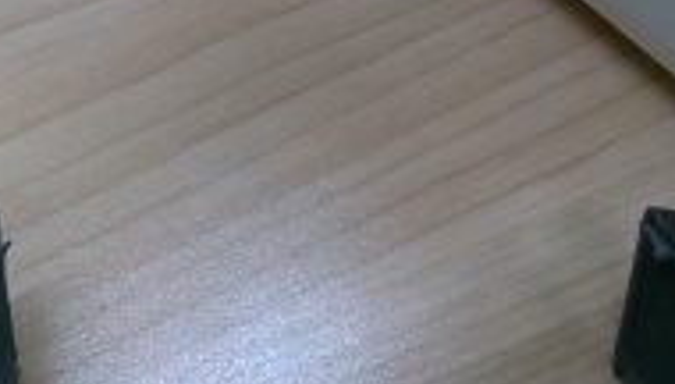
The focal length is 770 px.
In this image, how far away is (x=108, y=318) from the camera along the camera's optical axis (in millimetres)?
128

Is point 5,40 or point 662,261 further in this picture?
point 5,40

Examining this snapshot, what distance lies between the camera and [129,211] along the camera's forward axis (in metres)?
0.139

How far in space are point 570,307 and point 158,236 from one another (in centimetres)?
7.4

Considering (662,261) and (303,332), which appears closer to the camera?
(662,261)

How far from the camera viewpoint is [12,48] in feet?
0.506

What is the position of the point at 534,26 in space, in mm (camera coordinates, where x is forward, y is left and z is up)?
(169, -41, 34)

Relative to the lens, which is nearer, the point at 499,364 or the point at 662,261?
the point at 662,261

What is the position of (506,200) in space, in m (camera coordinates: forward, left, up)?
(0.147, -0.031, -0.002)

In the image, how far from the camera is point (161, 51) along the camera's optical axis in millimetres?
157

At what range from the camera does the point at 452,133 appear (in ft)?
0.504

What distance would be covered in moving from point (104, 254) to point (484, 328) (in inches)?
2.67

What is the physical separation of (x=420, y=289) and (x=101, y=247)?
2.26 inches

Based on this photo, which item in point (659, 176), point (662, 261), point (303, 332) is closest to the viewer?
point (662, 261)

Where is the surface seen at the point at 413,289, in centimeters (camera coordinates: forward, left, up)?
(13.7, -1.3, -1.7)

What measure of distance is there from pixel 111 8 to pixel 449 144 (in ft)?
0.245

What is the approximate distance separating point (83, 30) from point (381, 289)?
3.20 inches

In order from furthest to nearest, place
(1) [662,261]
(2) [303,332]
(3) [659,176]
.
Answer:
(3) [659,176], (2) [303,332], (1) [662,261]

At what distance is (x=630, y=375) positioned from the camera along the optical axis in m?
0.117

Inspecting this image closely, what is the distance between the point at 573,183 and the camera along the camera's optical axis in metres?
0.151

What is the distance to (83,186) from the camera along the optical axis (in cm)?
14.1

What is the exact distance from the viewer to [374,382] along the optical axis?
0.127 m

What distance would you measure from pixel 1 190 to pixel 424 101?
83 mm
